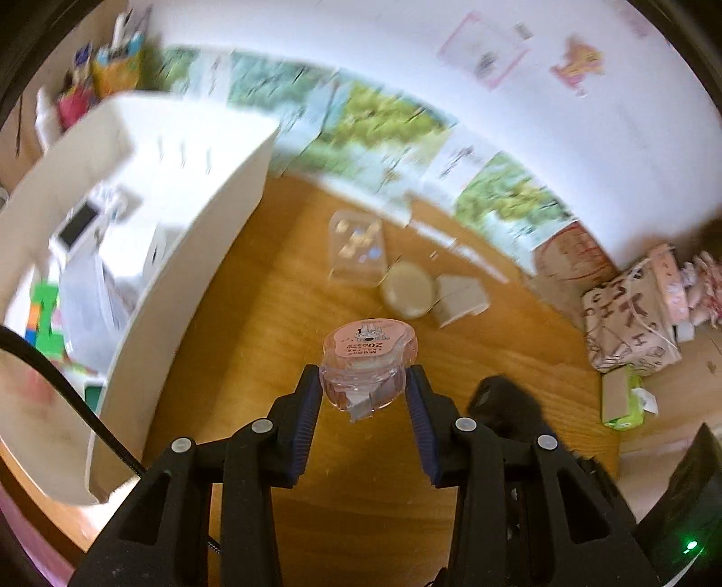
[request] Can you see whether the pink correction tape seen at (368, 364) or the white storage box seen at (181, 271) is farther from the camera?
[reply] white storage box
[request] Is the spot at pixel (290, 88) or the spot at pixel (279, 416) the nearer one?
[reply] spot at pixel (279, 416)
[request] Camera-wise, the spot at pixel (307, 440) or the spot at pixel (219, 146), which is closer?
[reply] spot at pixel (307, 440)
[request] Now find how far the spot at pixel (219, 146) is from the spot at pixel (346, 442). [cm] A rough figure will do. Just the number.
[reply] 29
